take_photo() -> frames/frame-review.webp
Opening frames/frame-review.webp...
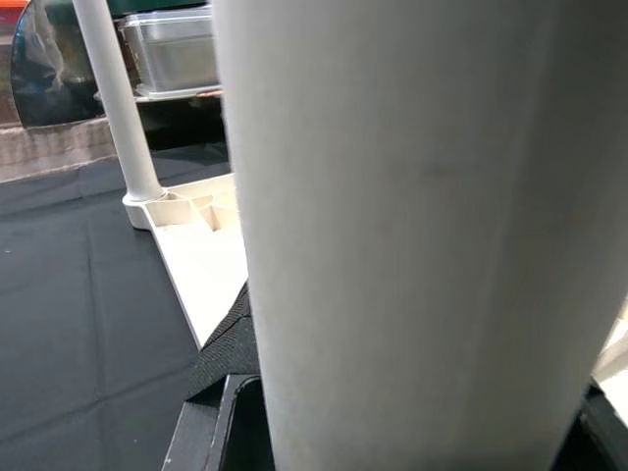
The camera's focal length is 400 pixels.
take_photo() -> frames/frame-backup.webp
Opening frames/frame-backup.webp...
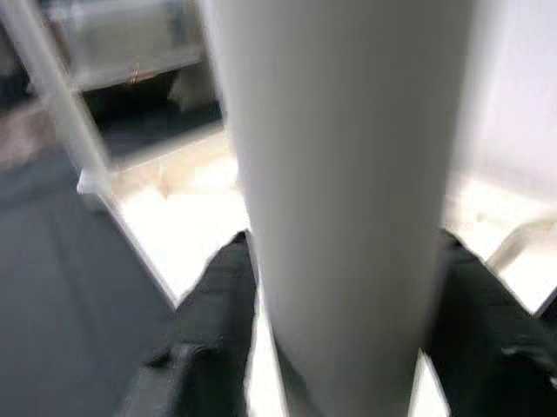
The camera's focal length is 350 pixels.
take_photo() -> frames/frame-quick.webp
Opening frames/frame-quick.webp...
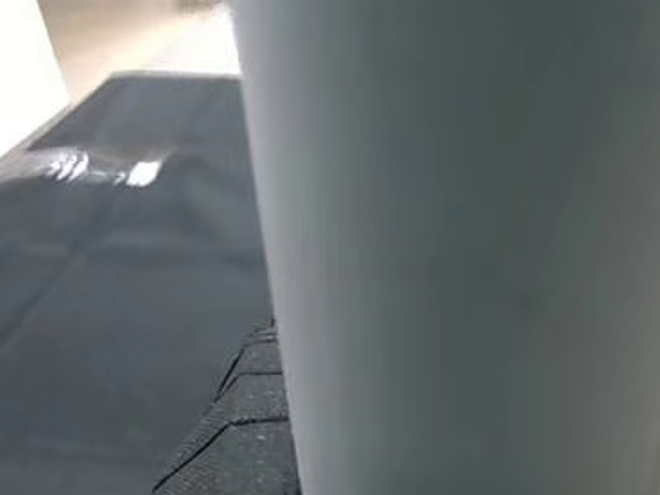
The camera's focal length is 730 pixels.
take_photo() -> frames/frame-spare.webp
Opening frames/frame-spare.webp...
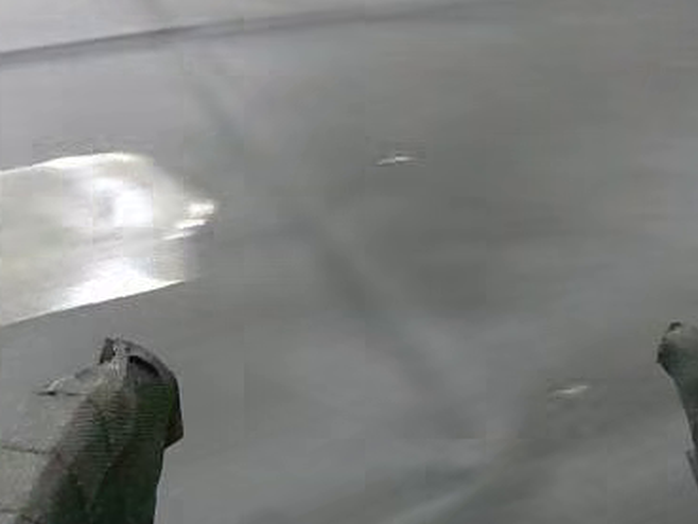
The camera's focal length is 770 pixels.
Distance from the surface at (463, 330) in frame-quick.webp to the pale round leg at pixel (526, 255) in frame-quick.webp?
0.7 cm
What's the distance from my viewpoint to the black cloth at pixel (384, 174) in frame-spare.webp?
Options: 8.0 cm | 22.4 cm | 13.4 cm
22.4 cm
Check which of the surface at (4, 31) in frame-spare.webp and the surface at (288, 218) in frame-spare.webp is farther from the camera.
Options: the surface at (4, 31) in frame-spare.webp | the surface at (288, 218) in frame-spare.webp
the surface at (4, 31) in frame-spare.webp
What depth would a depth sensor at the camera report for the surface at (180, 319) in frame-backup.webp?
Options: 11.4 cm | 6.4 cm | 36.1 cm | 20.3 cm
6.4 cm
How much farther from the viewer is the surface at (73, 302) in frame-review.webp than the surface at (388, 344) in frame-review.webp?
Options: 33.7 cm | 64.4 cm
33.7 cm
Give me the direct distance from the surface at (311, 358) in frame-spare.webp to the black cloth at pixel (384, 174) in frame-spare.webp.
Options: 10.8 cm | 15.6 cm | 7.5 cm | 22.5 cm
7.5 cm
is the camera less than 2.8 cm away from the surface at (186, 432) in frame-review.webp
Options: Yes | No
No
